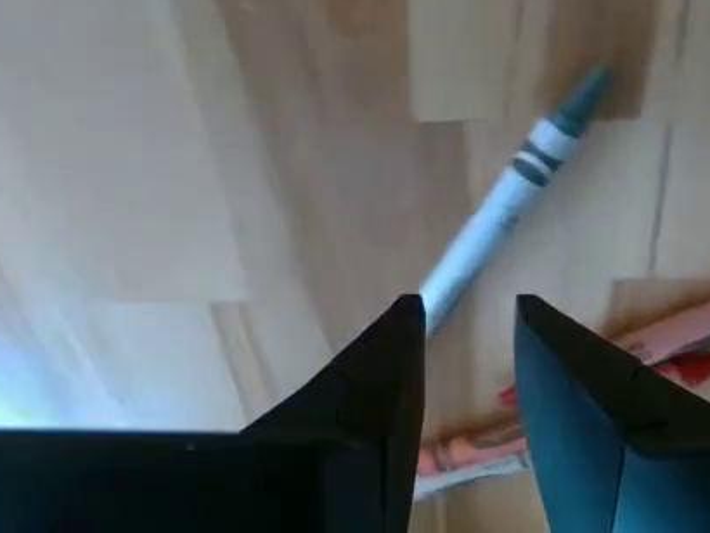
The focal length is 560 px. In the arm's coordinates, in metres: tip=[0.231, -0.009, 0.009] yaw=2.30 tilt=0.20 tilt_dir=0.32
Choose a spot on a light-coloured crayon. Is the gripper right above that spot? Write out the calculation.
Light-coloured crayon: at (515, 196)
Spot straight below the gripper: (474, 269)
Gap right in the image ≈ 0.008 m
Gap up in the image ≈ 0.018 m
Image right, in the arm's axes = (cos(yaw), sin(yaw)) = (cos(2.30), sin(2.30)) = (-0.666, 0.746)
Image up, in the arm's axes = (-sin(yaw), cos(yaw)) = (-0.746, -0.666)
Move = gap right * image right + gap up * image up = 0.008 * (-0.666, 0.746) + 0.018 * (-0.746, -0.666) = (-0.019, -0.006) m
Goal = tip + move = (0.231, -0.009) + (-0.019, -0.006) = (0.212, -0.015) m
Distance to move = sqrt((-0.019)^2 + (-0.006)^2) = 0.01992 m
Lined up (within 0.02 m)? 0.01992 < 0.02, so yes
